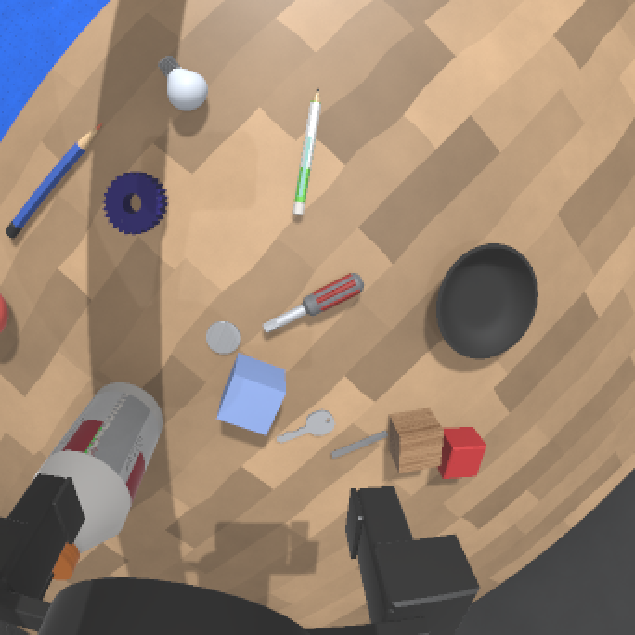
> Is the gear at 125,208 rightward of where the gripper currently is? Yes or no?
No
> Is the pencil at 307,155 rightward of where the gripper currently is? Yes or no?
Yes
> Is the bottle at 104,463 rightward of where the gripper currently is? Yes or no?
No
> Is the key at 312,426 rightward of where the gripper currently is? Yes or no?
Yes
